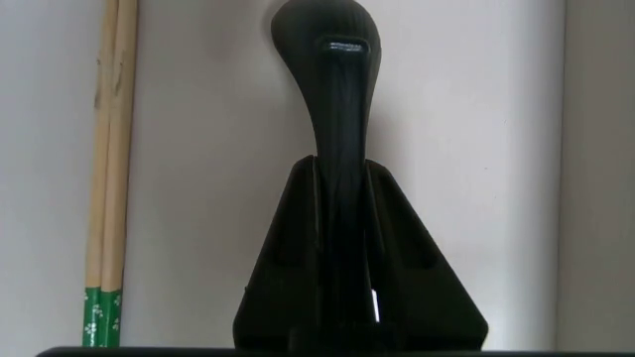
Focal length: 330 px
Please give distance of the surface at <162, 316> from the surface at <131, 18>.
(A) 44 mm
(B) 226 mm
(C) 76 mm
(D) 131 mm
(D)
the depth at the surface at <107, 202>?
(A) 136 mm
(B) 248 mm
(C) 828 mm
(D) 453 mm
(A)
At what distance from the camera does the surface at <162, 316> appear?
(A) 99 mm
(B) 147 mm
(C) 218 mm
(B)
Tell me how far into the scene the surface at <124, 197> sits, measured from the camera.
(A) 832 mm
(B) 140 mm
(C) 254 mm
(D) 459 mm
(B)
the surface at <131, 18> further than 100 mm from cam
(A) No
(B) Yes
(B)
What's the straight distance from the surface at <124, 197> over to the surface at <107, 202>? Roughly is fine.
7 mm
